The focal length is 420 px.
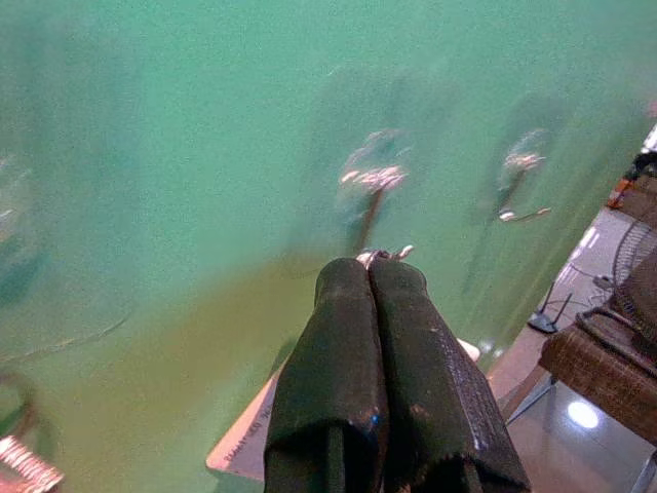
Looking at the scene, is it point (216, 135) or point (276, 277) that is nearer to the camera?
point (216, 135)

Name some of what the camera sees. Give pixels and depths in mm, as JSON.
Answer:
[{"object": "tag", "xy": [247, 442], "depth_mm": 123}, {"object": "hook", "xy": [379, 179], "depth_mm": 132}]

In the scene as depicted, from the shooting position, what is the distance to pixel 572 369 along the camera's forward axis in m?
0.777

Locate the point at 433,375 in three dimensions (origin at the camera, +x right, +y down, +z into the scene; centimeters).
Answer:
(1.5, 1.9, 6.2)

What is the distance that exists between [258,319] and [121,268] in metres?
0.047

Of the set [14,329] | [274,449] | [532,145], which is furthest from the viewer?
[532,145]

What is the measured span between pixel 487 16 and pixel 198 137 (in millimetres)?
99

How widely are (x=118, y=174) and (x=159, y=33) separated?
0.027m

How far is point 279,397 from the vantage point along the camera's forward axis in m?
0.065

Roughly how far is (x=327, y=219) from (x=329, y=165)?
0.69 inches

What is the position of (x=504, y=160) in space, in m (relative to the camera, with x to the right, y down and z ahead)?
(0.077, -0.038, 0.187)

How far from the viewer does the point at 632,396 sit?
70.6 cm

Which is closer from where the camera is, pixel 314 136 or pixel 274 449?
pixel 274 449

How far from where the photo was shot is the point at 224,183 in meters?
0.097

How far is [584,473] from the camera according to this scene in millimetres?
878

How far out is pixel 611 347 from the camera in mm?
762

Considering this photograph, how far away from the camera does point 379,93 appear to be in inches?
4.51

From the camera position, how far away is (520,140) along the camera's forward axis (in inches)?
7.37
